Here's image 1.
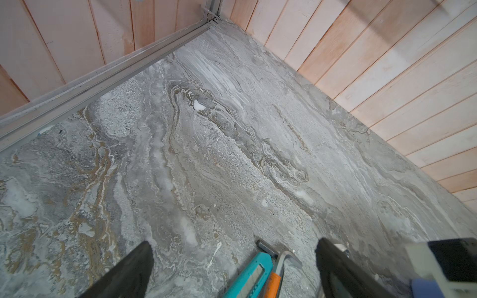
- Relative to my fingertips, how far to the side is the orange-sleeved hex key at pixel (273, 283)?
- Right by 47 millimetres
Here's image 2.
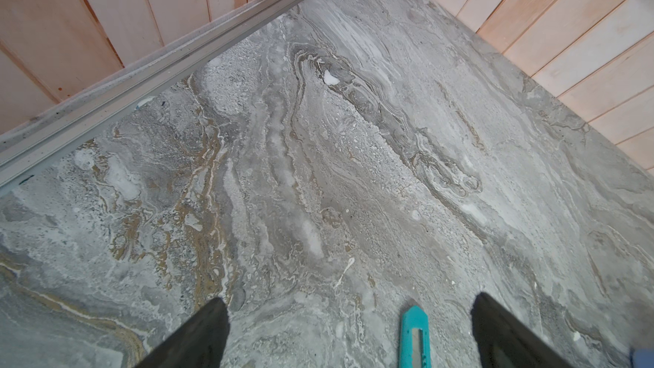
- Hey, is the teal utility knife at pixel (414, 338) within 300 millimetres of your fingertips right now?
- Yes
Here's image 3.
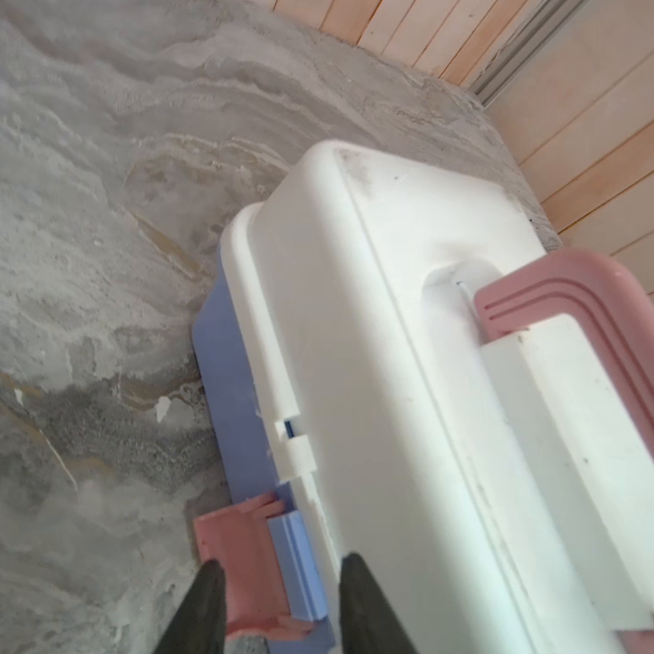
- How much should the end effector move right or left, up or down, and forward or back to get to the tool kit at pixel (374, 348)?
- Right by 28 millimetres, then up by 33 millimetres, then forward by 45 millimetres
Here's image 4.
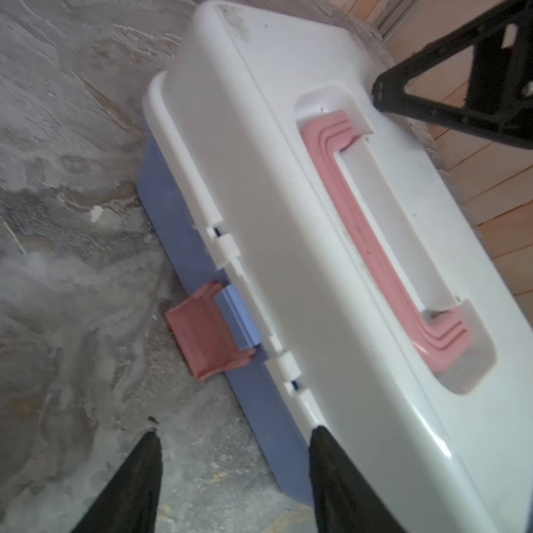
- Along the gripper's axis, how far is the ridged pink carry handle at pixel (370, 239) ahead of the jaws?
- Approx. 67 millimetres
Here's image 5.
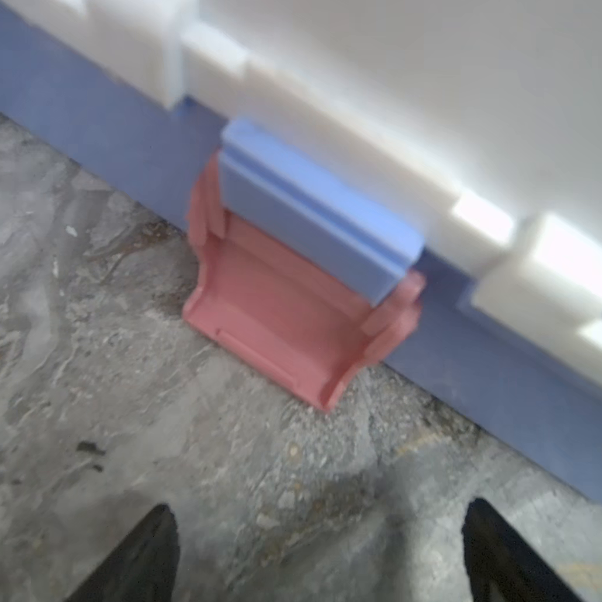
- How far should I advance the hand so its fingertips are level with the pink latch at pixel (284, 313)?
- Approx. 24 millimetres
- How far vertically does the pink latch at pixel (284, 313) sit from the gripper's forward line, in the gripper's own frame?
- Up by 41 millimetres
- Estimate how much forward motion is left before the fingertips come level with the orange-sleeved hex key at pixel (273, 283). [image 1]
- Approx. 48 millimetres
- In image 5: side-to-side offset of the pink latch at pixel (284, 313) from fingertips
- Left by 7 millimetres
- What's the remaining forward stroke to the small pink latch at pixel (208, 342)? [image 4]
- Approx. 87 millimetres
